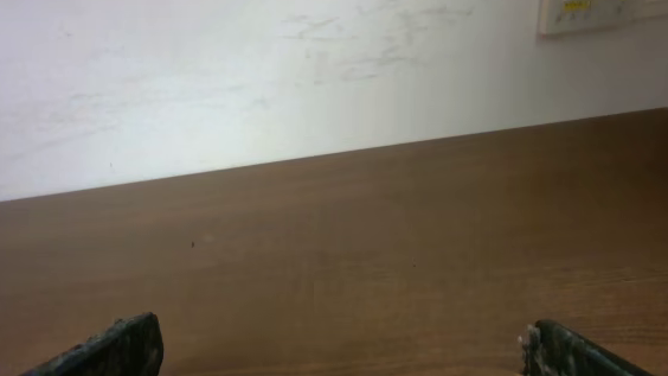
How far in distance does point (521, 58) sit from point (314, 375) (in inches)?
20.71

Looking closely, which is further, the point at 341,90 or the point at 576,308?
the point at 341,90

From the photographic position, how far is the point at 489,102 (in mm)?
594

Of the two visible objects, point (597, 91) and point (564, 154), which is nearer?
point (564, 154)

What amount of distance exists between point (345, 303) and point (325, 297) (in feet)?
0.067

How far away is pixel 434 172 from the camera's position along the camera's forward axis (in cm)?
52.2

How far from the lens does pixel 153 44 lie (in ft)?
1.791

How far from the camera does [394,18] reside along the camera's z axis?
536 millimetres

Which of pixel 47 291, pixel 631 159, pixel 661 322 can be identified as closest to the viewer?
pixel 661 322

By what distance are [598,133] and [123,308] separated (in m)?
0.655

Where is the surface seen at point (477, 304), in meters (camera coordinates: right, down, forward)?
(0.120, 0.096, 0.312)

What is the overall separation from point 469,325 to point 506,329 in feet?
0.088

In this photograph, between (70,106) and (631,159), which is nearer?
(631,159)

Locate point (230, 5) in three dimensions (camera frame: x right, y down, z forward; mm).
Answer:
(-139, -246, 525)

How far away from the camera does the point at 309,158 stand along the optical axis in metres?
0.627

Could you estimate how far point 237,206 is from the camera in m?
0.517

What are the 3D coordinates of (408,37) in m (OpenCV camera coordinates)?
(0.106, -0.215, 0.548)

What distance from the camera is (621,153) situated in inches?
19.44

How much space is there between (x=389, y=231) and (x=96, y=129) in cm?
48.1

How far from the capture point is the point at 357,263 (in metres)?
0.380

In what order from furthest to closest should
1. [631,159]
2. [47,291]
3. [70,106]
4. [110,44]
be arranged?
[70,106] → [110,44] → [631,159] → [47,291]

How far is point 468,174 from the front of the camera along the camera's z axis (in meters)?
0.505

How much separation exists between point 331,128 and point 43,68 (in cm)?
41.7
